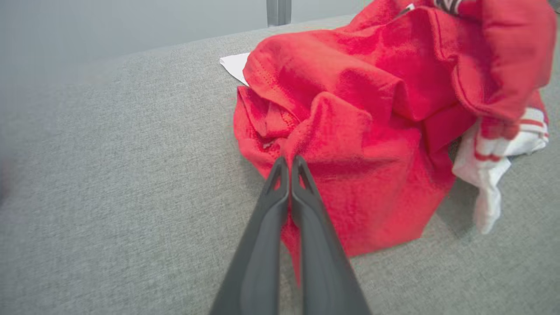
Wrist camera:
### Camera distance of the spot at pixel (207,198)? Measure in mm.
146

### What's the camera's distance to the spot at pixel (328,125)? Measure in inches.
4.2

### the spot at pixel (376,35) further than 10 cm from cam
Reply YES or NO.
YES

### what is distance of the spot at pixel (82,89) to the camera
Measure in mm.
224

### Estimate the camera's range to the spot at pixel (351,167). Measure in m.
0.111

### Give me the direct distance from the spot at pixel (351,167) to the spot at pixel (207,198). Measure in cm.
9.7

